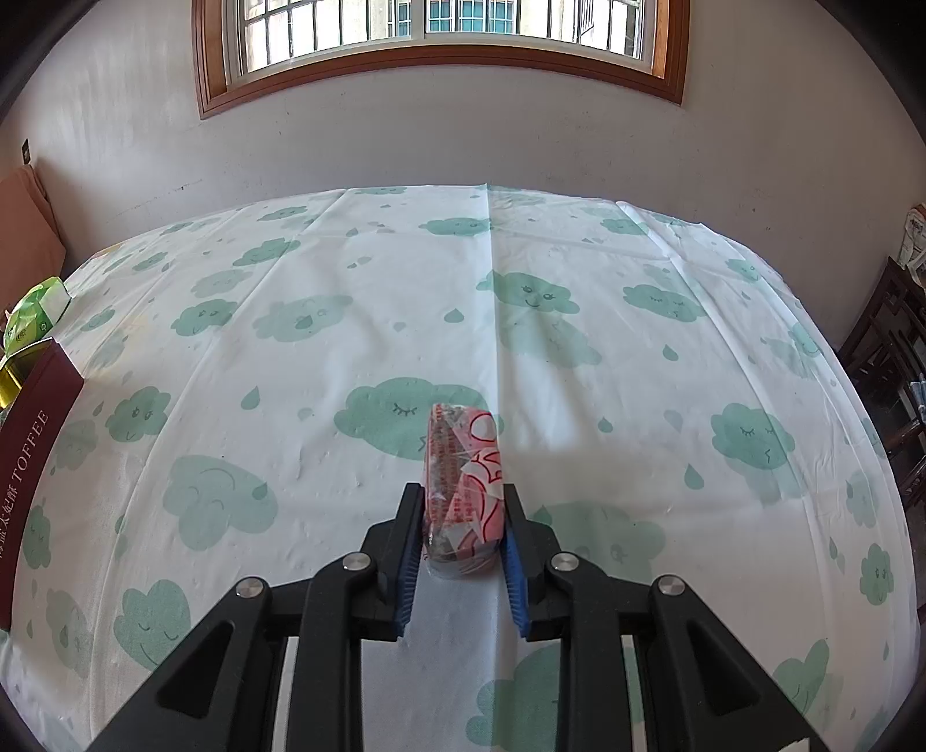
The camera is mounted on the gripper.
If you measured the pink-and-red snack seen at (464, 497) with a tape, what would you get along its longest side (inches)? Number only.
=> 2.1
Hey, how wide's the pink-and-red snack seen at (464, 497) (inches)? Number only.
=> 0.9
